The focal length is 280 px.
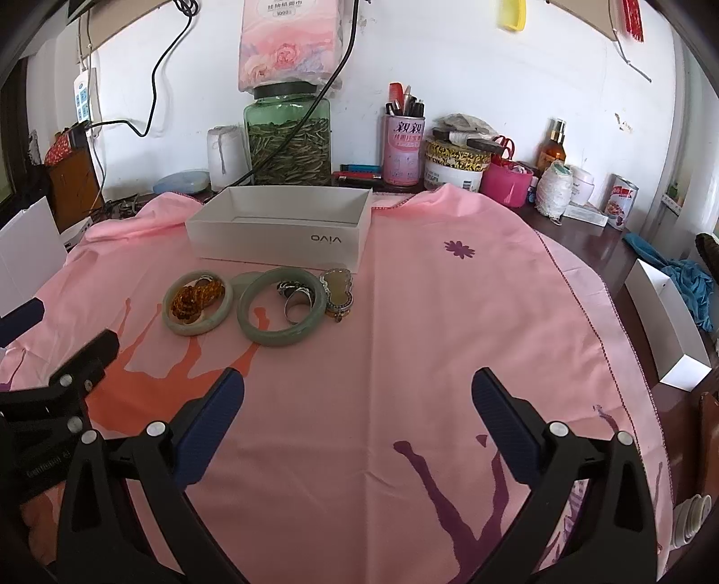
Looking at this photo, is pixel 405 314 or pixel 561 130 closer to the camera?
pixel 405 314

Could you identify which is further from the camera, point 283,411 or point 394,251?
point 394,251

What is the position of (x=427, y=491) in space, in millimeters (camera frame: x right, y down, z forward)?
(37, 105, 116)

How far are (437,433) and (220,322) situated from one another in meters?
0.177

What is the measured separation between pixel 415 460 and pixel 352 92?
48.9 cm

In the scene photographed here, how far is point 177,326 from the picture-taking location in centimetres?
19.0

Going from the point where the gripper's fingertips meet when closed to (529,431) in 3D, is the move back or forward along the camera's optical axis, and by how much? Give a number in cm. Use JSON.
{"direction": "back", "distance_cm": 6.7}

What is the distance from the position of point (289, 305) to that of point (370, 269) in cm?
8.4

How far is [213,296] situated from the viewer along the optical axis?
20.9cm

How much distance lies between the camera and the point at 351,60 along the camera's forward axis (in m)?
0.327

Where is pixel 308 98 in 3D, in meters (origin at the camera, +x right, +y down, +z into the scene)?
(-0.061, -0.246, 0.281)

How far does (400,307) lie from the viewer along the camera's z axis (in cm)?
22.0

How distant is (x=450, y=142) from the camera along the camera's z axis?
0.364 meters

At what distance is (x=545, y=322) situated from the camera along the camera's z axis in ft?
0.673

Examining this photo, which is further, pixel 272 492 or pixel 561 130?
pixel 561 130

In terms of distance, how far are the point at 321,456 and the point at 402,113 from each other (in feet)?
1.410

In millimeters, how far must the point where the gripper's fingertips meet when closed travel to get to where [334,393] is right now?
45

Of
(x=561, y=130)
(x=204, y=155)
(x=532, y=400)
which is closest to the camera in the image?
(x=532, y=400)

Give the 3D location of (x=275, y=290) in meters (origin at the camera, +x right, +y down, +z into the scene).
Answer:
(-0.070, -0.003, 0.230)

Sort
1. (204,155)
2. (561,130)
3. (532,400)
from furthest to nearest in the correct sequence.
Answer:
(204,155)
(561,130)
(532,400)

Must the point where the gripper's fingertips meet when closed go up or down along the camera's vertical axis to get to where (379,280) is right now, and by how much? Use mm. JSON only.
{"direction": "up", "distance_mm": 49}

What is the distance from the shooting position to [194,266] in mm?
259

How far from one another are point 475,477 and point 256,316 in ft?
0.630

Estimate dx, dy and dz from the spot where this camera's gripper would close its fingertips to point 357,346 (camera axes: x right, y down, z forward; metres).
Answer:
(0.000, 0.000, 0.062)

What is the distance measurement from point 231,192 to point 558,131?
1.828ft

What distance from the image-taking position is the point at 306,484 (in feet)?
0.393

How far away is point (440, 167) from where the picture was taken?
369 millimetres
